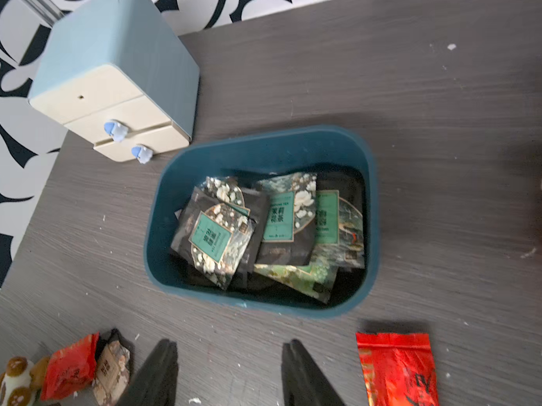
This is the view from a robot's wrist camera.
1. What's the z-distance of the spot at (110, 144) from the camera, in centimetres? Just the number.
39.6
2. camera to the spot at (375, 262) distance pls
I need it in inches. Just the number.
8.4
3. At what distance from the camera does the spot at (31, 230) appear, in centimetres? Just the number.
50.7
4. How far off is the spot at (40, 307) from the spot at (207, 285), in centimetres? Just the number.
37.2
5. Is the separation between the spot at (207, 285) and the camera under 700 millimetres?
yes
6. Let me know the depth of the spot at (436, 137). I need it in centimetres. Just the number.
29.5
